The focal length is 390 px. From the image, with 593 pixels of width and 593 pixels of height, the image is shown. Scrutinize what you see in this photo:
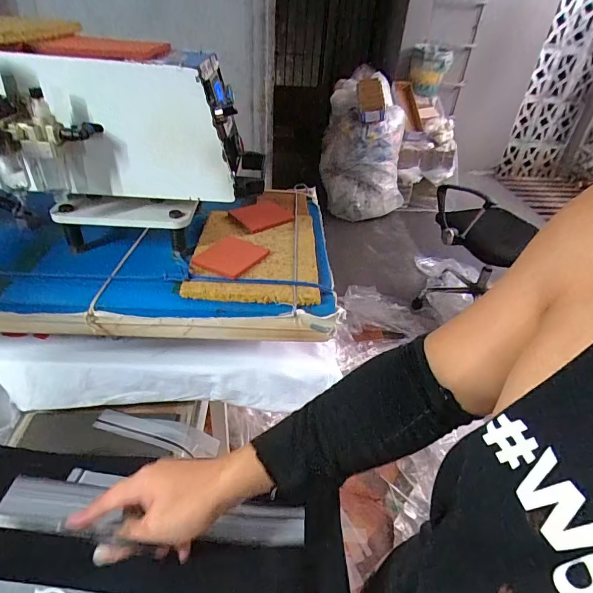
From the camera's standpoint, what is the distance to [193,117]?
1.539ft

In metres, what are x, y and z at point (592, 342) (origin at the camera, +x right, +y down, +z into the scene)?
(0.137, 0.021, 0.182)

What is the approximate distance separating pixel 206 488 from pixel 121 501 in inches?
3.23

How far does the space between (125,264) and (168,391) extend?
20.1 centimetres

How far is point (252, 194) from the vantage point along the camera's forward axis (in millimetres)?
567

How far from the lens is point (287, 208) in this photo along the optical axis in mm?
717

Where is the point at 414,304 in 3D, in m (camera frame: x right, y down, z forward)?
(0.696, 0.046, 2.317)

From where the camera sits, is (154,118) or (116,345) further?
(116,345)

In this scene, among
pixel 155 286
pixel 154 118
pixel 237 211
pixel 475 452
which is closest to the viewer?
pixel 475 452

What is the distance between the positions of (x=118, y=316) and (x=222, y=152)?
0.25 meters

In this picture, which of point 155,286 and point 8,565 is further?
point 155,286

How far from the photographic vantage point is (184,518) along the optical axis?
1.099ft

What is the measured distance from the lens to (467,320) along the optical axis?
1.073 ft

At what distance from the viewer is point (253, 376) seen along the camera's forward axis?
59.1cm

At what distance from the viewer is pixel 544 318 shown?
0.750 feet

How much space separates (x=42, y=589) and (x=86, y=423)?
0.29 meters

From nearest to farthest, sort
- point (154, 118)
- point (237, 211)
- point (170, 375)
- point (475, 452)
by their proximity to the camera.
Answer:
point (475, 452), point (154, 118), point (170, 375), point (237, 211)

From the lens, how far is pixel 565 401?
18.4cm

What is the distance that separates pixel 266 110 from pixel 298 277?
1.44 m

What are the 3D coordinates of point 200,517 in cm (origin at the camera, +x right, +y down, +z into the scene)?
(-8.3, 19.0, 33.8)

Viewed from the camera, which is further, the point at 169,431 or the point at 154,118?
the point at 169,431

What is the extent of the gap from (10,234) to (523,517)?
0.71 metres

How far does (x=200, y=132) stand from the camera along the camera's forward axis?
1.572 feet
